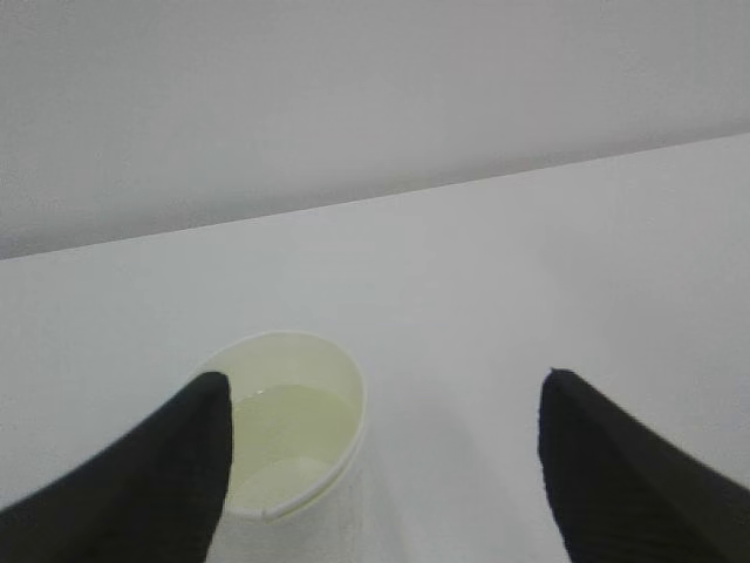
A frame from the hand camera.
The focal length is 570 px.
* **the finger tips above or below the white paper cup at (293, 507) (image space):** above
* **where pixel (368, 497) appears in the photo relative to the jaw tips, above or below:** below
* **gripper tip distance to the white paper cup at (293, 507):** 51 mm
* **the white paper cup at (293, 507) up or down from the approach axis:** down
